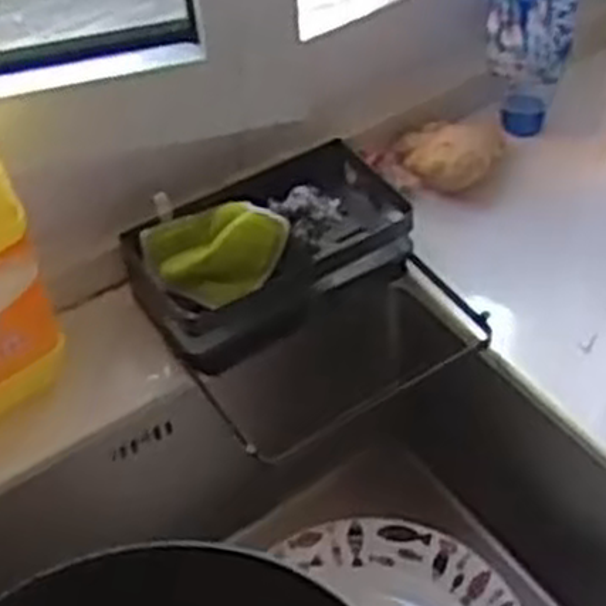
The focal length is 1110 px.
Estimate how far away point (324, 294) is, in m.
0.781
